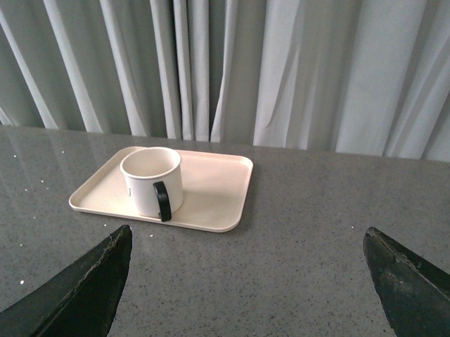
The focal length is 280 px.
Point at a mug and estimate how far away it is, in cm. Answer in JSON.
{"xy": [150, 170], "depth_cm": 49.3}
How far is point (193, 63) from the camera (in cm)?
59.4
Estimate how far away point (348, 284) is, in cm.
35.1
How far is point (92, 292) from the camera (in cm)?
7.3
